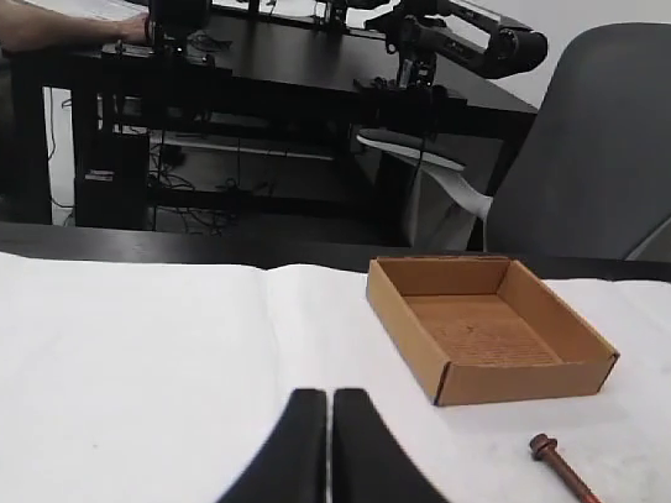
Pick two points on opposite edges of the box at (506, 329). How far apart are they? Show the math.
Actual size ≈ 16.7 cm
Edges: (386, 332), (593, 328)
Size in pixels = √((593 - 386)² + (332 - 328)²) = 207 px
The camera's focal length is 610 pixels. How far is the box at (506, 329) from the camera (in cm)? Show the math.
Distance = focal length × actual size / size in pixels = 610 × 16.7 / 207 = 49.2 cm
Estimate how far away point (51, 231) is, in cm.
57.6
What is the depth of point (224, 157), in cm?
282.5
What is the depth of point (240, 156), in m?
2.87
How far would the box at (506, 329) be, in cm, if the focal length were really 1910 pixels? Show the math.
Distance = focal length × actual size / size in pixels = 1910 × 16.7 / 207 = 154.1 cm
